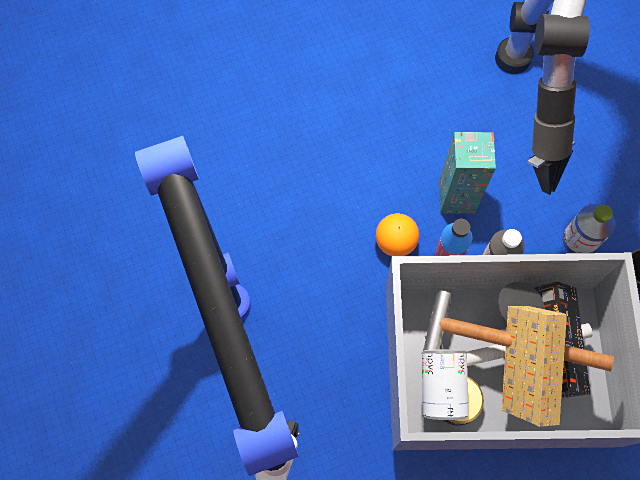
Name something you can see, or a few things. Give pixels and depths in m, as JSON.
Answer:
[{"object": "bottle", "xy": [455, 239], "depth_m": 1.301}, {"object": "can", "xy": [445, 384], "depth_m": 1.201}]

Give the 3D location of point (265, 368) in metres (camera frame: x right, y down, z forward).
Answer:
(-0.099, 0.234, 1.366)

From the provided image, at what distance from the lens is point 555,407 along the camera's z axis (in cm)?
118.7

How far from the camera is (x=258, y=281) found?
1.424 metres

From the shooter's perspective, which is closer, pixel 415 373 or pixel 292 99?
pixel 415 373

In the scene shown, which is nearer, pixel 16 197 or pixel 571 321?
pixel 571 321

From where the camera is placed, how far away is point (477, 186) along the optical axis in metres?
1.345

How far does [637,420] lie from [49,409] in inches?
39.72

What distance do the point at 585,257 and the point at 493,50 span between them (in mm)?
558

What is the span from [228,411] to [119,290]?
12.36 inches

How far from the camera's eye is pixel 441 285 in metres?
1.375

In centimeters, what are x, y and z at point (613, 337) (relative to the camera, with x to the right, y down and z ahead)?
(51.2, 17.0, 130.6)

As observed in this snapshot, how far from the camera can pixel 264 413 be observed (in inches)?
33.21

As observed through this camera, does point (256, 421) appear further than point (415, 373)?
No

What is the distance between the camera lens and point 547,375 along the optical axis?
1177 millimetres

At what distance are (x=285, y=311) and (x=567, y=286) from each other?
20.05 inches

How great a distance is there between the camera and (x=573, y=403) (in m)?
1.331

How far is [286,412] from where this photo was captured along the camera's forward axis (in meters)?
1.337
